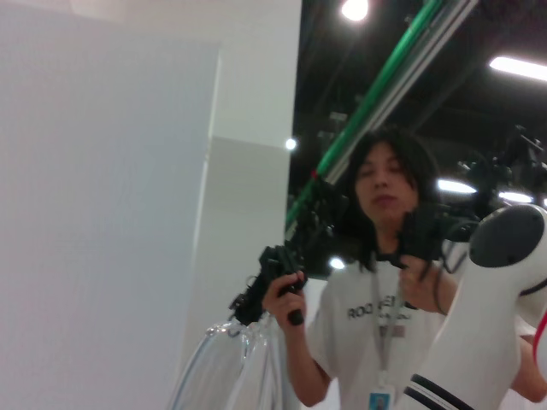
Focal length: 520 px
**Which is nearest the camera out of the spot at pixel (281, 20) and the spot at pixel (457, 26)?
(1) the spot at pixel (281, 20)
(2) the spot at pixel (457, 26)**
(1)

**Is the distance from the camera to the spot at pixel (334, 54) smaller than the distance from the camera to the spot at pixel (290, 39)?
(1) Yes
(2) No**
(2)

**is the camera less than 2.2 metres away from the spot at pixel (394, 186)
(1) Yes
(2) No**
(1)

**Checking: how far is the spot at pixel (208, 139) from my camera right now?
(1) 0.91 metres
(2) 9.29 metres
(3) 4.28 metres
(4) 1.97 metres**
(1)

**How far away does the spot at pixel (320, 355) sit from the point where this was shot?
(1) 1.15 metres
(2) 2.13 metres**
(1)

